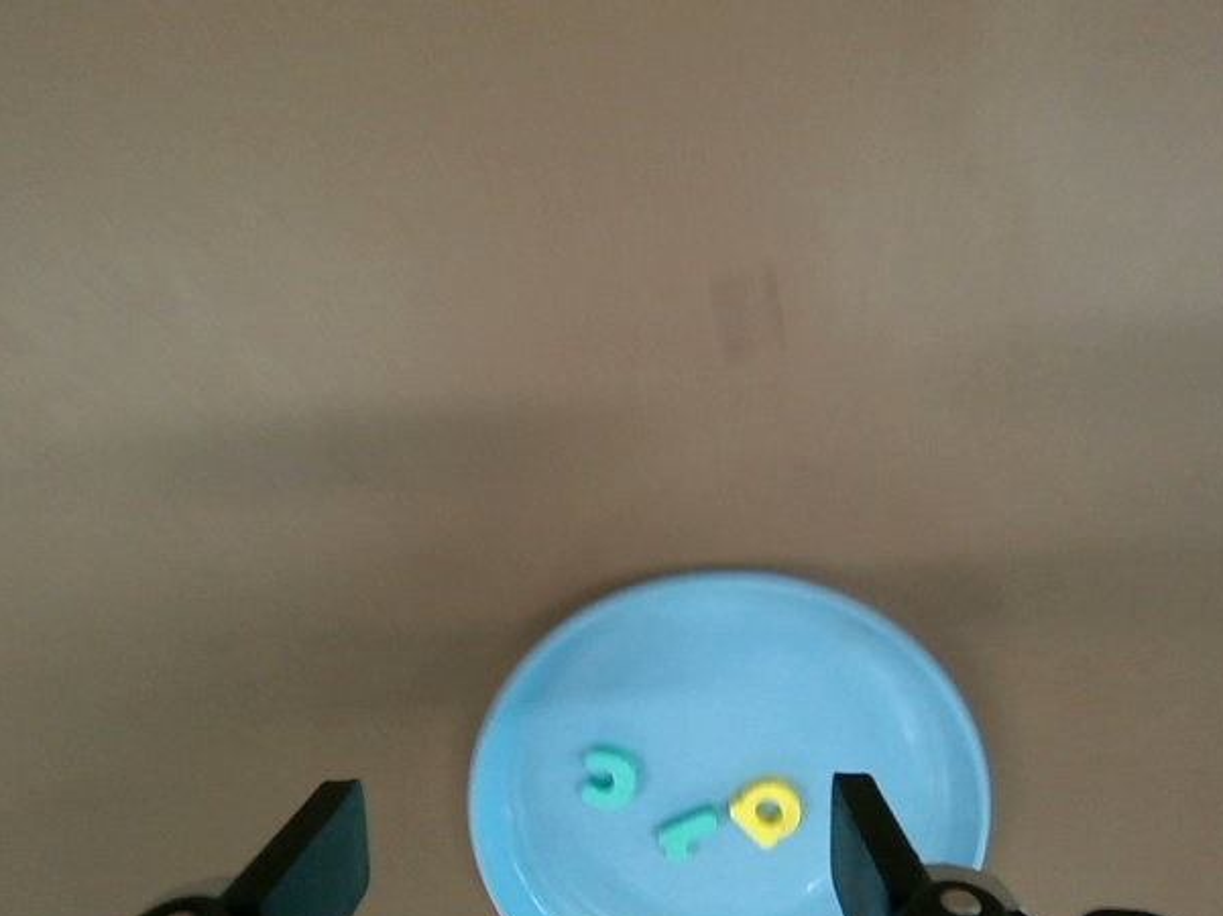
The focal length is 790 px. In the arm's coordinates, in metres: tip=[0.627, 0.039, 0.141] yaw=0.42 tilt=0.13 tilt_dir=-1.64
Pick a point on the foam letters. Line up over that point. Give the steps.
Foam letters: pixel (680, 829)
Going straight down, the gripper lands at: (648, 589)
Offset right in the picture ≈ 0.011 m
Offset up in the picture ≈ -0.107 m
Picture right, in the arm's axes = (cos(yaw), sin(yaw)) = (cos(0.42), sin(0.42)) = (0.913, 0.408)
Picture up, in the arm's axes = (-sin(yaw), cos(yaw)) = (-0.408, 0.913)
Move = offset right × picture right + offset up × picture up = 0.011 × (0.913, 0.408) + (-0.107) × (-0.408, 0.913) = (0.054, -0.093) m
Target = tip + move = (0.627, 0.039) + (0.054, -0.093) = (0.681, -0.054) m
Length of the move = √(0.054² + (-0.093)²) = 0.108 m
Already lined up (within 0.02 m)? 0.108 ≥ 0.02, so no
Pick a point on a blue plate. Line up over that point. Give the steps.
Blue plate: pixel (890, 670)
Going straight down, the gripper lands at: (648, 589)
Offset right in the picture ≈ 0.093 m
Offset up in the picture ≈ -0.036 m
Picture right, in the arm's axes = (cos(yaw), sin(yaw)) = (cos(0.42), sin(0.42)) = (0.913, 0.408)
Picture up, in the arm's axes = (-sin(yaw), cos(yaw)) = (-0.408, 0.913)
Move = offset right × picture right + offset up × picture up = 0.093 × (0.913, 0.408) + (-0.036) × (-0.408, 0.913) = (0.100, 0.005) m
Target = tip + move = (0.627, 0.039) + (0.100, 0.005) = (0.727, 0.044) m
Length of the move = √(0.100² + 0.005²) = 0.100 m
Already lined up (within 0.02 m)? 0.100 ≥ 0.02, so no
